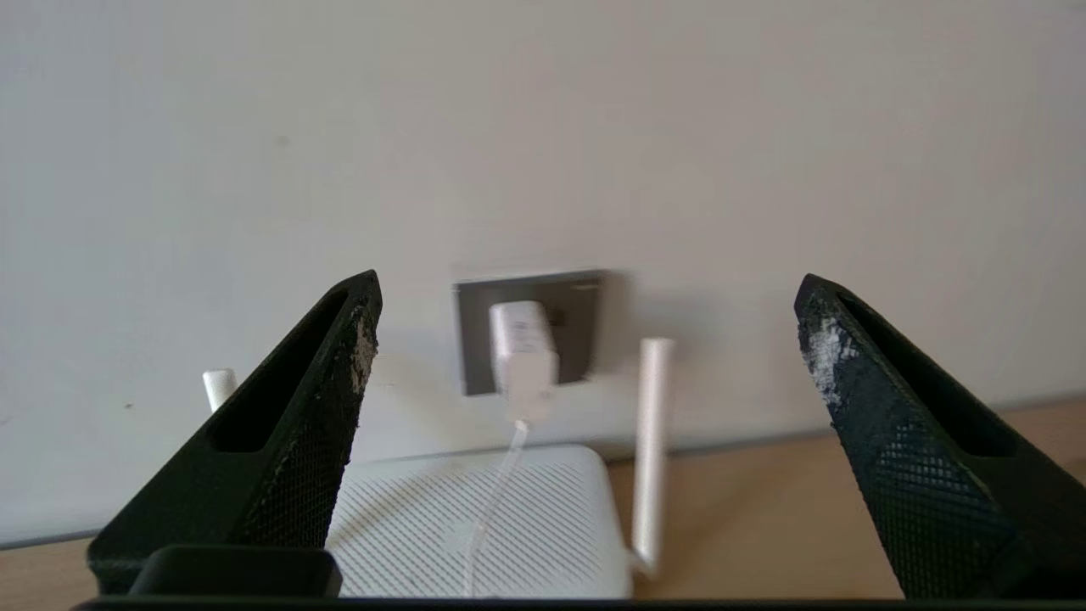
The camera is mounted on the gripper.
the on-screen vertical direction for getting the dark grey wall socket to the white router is down
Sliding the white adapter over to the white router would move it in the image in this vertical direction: down.
